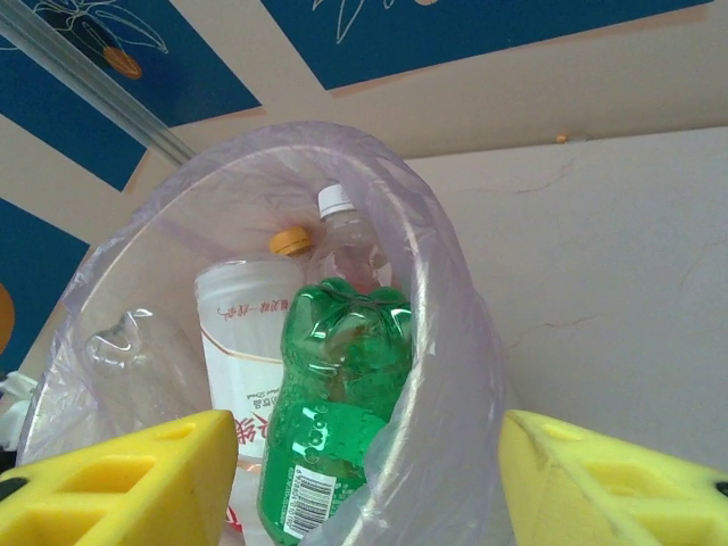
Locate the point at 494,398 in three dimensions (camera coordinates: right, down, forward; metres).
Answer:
(0.059, 0.056, 0.199)

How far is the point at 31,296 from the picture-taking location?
26.98 inches

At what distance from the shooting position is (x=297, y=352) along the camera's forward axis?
17.6 centimetres

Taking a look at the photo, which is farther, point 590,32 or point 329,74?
point 329,74

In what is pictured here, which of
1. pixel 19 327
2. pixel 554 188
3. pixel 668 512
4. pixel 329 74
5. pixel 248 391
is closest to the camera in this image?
pixel 668 512

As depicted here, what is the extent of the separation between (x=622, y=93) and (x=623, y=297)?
8.67 inches

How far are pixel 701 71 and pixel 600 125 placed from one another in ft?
0.350

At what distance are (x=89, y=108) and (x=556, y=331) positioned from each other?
31.02 inches

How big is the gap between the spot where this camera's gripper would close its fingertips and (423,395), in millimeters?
58

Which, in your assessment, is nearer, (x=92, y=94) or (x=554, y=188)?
(x=554, y=188)

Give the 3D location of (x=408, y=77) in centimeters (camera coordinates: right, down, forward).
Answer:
(5.7, -23.7, 54.0)

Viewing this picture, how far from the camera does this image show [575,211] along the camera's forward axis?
1.573ft

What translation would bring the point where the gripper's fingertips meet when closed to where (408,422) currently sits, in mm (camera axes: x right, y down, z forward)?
(14, 15, 50)

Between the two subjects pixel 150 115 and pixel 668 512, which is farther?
pixel 150 115

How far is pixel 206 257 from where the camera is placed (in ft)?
1.067

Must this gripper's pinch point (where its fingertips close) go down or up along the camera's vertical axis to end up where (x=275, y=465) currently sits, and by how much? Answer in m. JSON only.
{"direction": "down", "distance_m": 0.045}

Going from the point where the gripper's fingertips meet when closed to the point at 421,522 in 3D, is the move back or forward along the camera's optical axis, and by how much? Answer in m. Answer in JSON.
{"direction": "forward", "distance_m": 0.052}

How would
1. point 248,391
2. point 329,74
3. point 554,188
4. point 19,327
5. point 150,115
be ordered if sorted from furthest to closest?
point 150,115 → point 19,327 → point 329,74 → point 554,188 → point 248,391

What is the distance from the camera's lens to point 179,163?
868mm

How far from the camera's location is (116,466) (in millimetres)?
71

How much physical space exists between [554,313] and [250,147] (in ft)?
1.075

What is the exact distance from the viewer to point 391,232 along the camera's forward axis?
198 millimetres

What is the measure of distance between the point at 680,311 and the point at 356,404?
35.2 centimetres

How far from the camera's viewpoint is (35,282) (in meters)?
0.690

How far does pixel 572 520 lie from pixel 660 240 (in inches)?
17.46

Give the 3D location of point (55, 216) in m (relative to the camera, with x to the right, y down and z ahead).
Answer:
(-0.490, -0.090, 0.708)

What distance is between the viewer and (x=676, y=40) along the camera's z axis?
1.314 feet
